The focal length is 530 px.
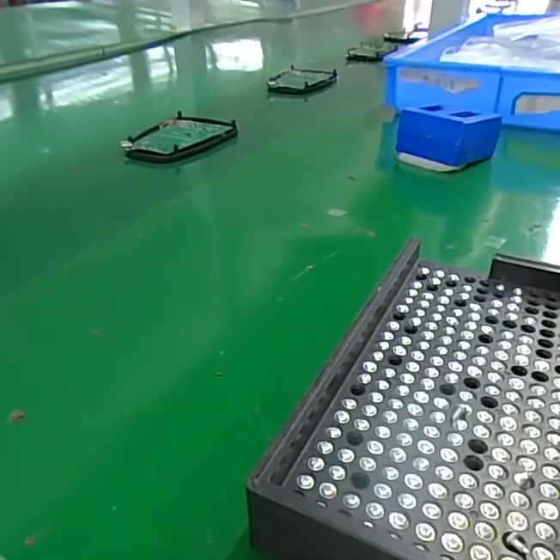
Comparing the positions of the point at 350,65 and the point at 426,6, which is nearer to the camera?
the point at 350,65

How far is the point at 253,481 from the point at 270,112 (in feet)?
1.73

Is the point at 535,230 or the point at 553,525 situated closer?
the point at 553,525

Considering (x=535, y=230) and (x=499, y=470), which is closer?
(x=499, y=470)

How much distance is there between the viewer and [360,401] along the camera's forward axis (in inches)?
6.11

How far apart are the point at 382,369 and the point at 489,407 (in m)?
0.03

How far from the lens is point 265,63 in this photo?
1009mm

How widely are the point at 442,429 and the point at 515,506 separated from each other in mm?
26

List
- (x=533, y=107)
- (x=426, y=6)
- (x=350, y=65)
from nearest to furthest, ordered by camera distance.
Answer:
1. (x=533, y=107)
2. (x=350, y=65)
3. (x=426, y=6)

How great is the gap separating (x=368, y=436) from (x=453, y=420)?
0.03 meters

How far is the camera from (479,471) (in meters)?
0.13

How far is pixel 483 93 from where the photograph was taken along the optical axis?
43.4cm

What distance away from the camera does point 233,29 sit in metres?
0.97

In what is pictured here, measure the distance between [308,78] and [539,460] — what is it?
0.56 metres

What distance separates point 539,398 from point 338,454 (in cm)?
6.3

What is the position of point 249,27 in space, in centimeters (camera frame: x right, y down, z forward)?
(-5.9, -48.4, 101.6)

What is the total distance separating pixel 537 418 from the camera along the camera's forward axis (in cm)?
14.8

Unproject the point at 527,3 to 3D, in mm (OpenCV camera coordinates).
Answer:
(1107, -1233, 2364)

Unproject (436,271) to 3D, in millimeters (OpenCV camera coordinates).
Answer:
(64, -3, 215)

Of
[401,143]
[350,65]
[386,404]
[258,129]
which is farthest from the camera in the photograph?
[350,65]

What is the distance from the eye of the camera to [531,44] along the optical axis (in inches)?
23.77

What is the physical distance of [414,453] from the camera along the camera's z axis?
5.45 inches

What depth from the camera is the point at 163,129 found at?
43.1 cm
